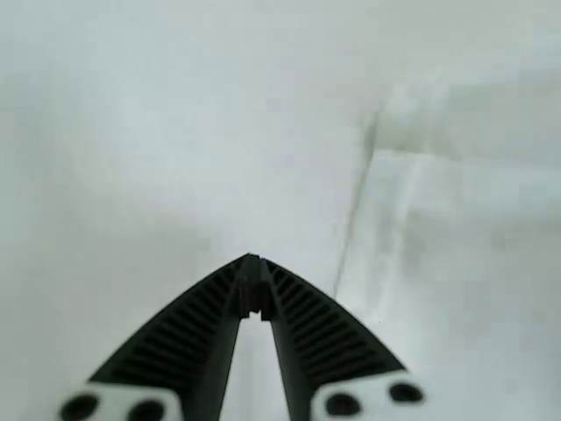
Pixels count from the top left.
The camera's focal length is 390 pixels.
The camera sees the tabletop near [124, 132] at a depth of 7.5 inches.
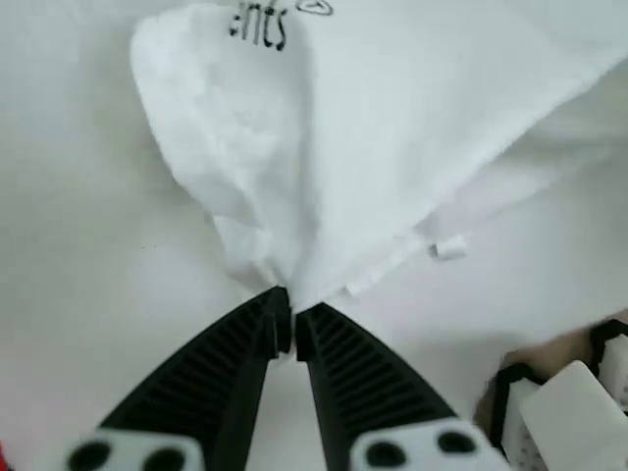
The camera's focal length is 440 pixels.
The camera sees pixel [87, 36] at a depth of 7.9 inches.
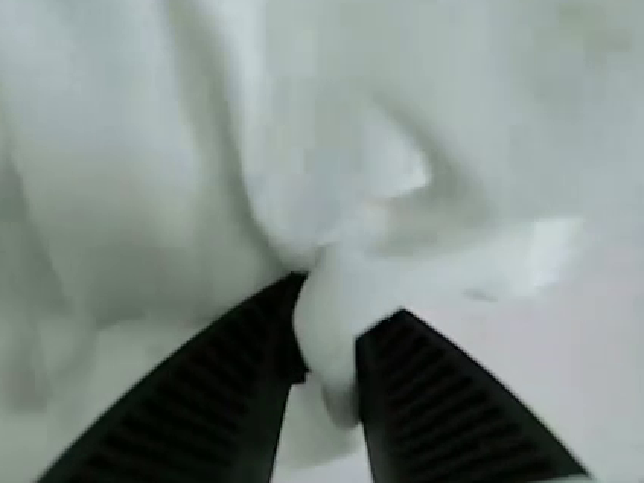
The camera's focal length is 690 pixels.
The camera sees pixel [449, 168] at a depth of 5.7 inches.
